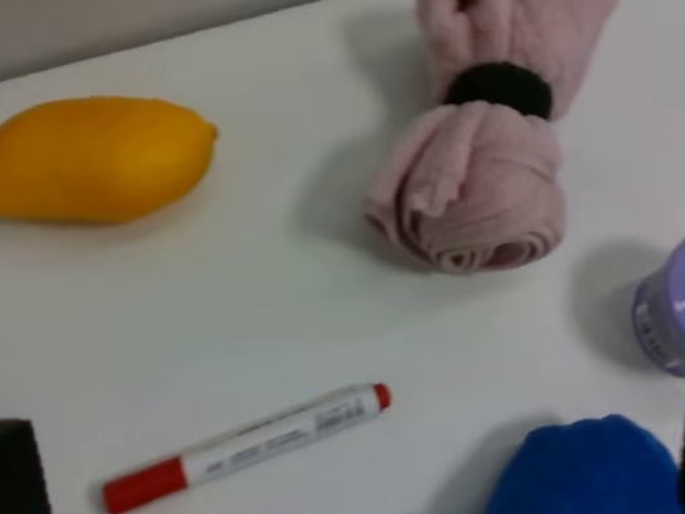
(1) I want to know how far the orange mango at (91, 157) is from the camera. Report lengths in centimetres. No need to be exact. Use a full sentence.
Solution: From the viewpoint of this photo, the orange mango at (91, 157) is 35cm away.
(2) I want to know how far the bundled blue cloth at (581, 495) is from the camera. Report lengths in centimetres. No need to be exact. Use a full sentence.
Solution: From the viewpoint of this photo, the bundled blue cloth at (581, 495) is 34cm away.
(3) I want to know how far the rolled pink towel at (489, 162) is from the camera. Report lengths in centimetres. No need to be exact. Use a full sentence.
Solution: From the viewpoint of this photo, the rolled pink towel at (489, 162) is 35cm away.
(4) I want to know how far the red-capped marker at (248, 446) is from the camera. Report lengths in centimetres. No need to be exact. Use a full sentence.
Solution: From the viewpoint of this photo, the red-capped marker at (248, 446) is 35cm away.
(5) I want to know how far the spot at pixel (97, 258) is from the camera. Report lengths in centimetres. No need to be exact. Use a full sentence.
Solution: From the viewpoint of this photo, the spot at pixel (97, 258) is 38cm away.
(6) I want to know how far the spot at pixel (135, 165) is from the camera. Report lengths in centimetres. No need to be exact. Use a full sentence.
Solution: From the viewpoint of this photo, the spot at pixel (135, 165) is 35cm away.
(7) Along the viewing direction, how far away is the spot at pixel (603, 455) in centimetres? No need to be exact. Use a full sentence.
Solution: The spot at pixel (603, 455) appears at a camera distance of 35cm.
